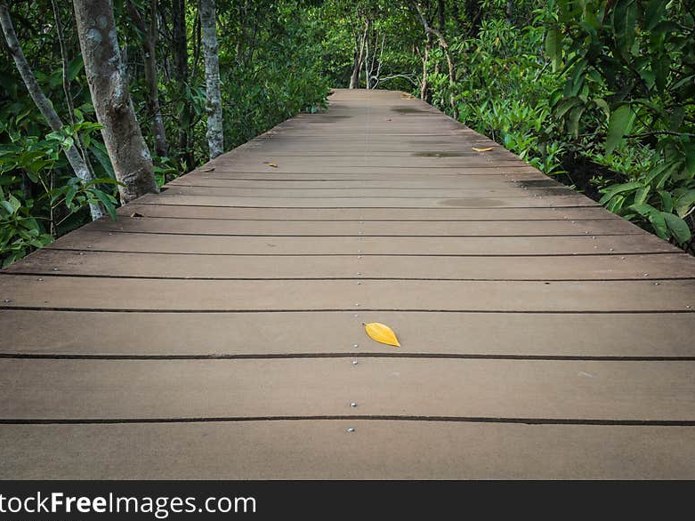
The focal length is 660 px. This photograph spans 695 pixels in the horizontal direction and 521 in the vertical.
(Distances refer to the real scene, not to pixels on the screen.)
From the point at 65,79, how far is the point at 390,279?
1.86 m

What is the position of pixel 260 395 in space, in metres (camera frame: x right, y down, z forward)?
(-0.16, 0.25, 1.22)

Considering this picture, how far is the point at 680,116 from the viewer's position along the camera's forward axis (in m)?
2.38

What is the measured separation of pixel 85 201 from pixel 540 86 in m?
3.90

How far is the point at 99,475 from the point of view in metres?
0.99

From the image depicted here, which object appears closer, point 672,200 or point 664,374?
point 664,374

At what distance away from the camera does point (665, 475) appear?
0.98 metres

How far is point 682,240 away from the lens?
7.27 feet

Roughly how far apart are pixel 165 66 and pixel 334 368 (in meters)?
4.56

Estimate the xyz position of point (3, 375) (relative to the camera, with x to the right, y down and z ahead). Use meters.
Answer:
(-0.66, 0.22, 1.28)

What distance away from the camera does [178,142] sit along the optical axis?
566 cm

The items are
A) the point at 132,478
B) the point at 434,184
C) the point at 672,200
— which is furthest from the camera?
the point at 434,184

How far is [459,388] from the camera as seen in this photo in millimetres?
1235

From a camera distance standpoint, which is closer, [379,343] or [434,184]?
[379,343]

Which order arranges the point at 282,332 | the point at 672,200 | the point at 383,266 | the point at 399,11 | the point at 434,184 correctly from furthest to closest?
the point at 399,11, the point at 434,184, the point at 672,200, the point at 383,266, the point at 282,332

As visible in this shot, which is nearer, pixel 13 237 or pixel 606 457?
pixel 606 457

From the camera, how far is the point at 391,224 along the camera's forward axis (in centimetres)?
248

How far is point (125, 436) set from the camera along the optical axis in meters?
1.09

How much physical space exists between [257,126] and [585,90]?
4.91 metres

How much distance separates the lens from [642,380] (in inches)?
49.6

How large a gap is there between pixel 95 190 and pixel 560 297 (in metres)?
1.62

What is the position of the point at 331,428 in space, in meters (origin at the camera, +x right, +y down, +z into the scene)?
(-0.03, 0.28, 1.11)

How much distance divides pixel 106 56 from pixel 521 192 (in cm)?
193
